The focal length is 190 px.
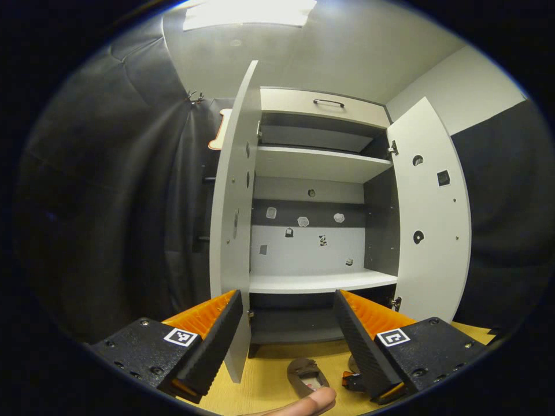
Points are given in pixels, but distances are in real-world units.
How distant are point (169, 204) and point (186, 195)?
9.7 cm

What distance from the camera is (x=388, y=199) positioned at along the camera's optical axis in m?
0.576

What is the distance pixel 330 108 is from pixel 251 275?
2.450 feet

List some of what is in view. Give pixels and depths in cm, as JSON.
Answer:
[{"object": "dark handle", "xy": [328, 103], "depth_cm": 57.8}, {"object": "cabinet", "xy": [317, 167], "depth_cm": 66.0}]

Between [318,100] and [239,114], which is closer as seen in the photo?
[239,114]

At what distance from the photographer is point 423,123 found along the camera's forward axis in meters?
0.347

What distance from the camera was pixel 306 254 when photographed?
2.424 ft

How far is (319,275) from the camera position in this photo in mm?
618

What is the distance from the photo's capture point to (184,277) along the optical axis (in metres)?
0.721

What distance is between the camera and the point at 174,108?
699 mm

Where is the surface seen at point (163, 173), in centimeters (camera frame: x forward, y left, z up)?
(71.4, 52.1, 17.8)

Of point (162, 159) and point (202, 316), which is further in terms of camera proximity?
point (162, 159)

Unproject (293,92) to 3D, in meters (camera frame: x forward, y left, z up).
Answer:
(0.584, -0.055, 0.509)

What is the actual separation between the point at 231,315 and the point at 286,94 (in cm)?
75.1

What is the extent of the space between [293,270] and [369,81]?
88.23 inches

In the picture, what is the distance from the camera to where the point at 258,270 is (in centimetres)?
72.7

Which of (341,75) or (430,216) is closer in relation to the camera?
(430,216)

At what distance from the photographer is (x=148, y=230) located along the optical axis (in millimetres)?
599
